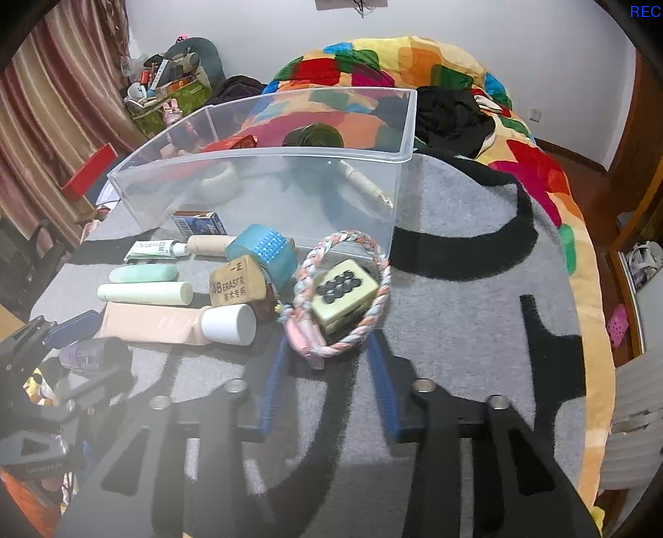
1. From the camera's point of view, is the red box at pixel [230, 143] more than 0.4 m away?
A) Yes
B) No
B
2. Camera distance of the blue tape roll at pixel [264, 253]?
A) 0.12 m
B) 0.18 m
A
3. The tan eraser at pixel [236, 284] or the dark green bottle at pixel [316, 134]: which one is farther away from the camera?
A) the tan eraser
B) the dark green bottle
B
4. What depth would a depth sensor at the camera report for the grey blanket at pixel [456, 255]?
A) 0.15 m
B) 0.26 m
A
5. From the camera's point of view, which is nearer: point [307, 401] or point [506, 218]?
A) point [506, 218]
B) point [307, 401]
B
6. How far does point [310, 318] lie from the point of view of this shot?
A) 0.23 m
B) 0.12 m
B
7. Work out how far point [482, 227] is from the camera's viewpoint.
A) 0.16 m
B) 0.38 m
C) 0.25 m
A
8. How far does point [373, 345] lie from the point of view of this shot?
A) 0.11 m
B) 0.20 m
A
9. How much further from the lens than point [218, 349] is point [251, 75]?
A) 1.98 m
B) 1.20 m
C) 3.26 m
B
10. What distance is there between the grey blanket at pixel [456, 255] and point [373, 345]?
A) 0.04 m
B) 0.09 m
B
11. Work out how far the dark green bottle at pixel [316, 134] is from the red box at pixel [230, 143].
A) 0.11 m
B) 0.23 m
A
